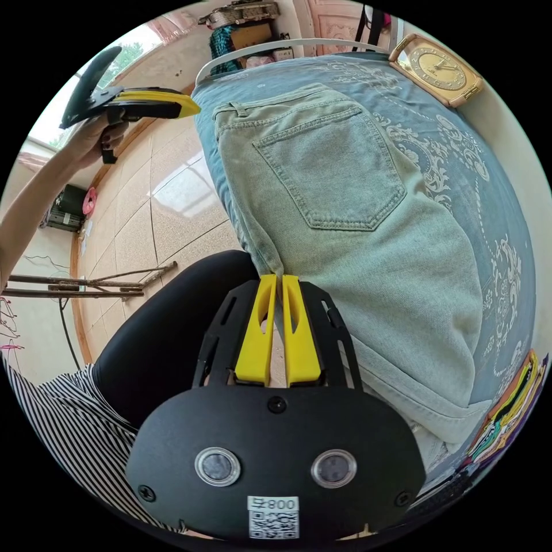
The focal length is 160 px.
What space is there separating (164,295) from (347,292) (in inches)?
9.27

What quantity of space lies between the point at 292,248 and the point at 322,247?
0.038 meters

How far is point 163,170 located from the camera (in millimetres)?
996

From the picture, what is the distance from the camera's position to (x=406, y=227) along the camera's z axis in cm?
18.0

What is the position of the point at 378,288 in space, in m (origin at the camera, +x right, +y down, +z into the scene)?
(0.126, 0.009, 0.181)

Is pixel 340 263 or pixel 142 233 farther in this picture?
pixel 142 233

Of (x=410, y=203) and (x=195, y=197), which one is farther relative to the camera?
(x=195, y=197)

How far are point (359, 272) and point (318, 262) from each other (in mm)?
54

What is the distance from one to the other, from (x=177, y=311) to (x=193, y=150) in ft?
4.793

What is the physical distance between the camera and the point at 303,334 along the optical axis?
3.02 inches

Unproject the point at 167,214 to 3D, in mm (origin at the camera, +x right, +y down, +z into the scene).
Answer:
(-797, -476, 940)

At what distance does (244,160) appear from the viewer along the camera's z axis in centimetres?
20.3

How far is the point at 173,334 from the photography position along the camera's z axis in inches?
6.85

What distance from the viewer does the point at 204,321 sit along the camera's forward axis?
0.633 ft

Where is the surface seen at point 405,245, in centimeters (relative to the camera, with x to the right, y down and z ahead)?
(17.4, -4.9, 17.8)

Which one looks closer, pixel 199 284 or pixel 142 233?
pixel 199 284

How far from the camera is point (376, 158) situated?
7.17 inches

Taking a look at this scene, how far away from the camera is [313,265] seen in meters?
0.198

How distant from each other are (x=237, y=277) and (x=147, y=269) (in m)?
1.045

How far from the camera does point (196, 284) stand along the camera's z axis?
0.190 meters

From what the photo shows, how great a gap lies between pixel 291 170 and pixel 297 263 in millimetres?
140
